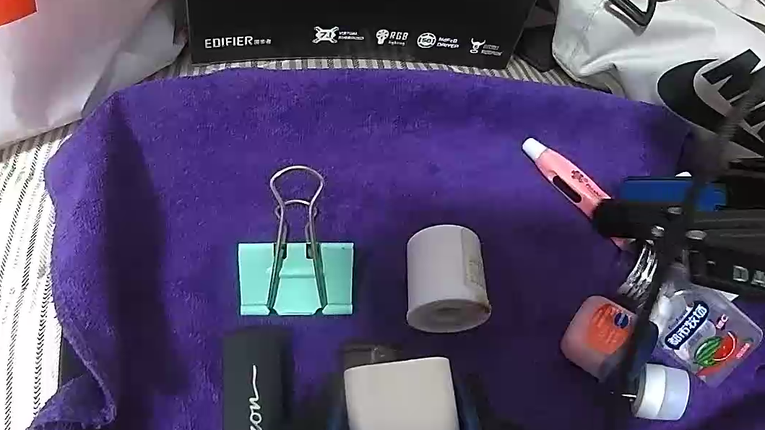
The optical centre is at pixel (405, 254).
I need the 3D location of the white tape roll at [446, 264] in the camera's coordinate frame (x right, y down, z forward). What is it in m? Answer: (0.015, -0.003, 0.154)
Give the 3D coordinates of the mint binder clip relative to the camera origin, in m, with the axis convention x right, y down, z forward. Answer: (-0.041, 0.002, 0.153)
